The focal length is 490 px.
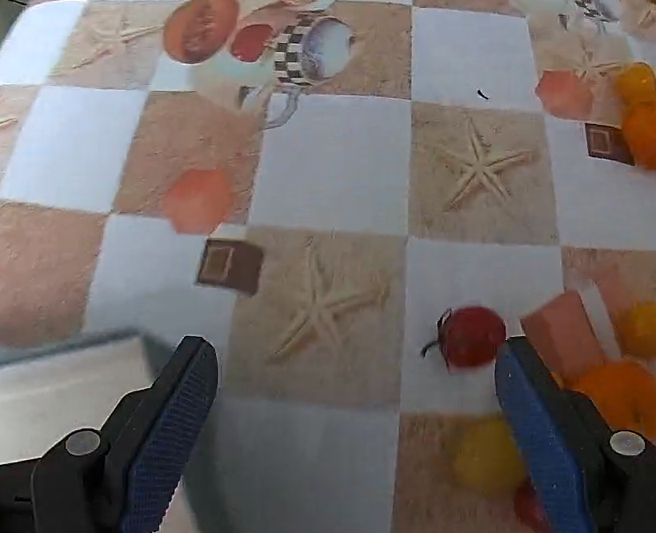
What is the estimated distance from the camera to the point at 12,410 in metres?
0.16

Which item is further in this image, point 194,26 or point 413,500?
point 194,26

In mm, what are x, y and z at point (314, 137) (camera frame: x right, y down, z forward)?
(-6, -54, 202)

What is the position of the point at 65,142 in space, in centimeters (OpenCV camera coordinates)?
(-12.6, -5.5, 20.5)

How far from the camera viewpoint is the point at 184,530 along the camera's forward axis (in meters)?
0.15

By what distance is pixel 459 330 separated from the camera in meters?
0.16

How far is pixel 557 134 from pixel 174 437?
0.638 feet

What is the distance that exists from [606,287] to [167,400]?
0.541 ft

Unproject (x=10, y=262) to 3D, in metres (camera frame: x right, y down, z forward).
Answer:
(-0.141, 0.002, 0.186)

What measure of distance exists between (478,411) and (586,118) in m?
0.14

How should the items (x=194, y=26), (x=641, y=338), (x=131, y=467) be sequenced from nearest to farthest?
(x=131, y=467), (x=641, y=338), (x=194, y=26)

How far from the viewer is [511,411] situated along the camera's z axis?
0.10 m

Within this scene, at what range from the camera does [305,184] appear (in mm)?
195

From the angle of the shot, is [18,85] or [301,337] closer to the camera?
[301,337]

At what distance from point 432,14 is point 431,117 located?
6.8 centimetres

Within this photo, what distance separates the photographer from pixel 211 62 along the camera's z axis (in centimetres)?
22.0

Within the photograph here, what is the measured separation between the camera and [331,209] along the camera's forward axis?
191mm

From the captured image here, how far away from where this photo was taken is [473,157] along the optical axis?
196mm

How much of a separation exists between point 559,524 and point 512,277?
0.12m

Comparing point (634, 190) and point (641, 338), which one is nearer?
point (641, 338)

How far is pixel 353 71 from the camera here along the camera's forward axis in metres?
0.21

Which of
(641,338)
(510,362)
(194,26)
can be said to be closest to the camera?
(510,362)

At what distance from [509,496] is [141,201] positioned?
18.3cm
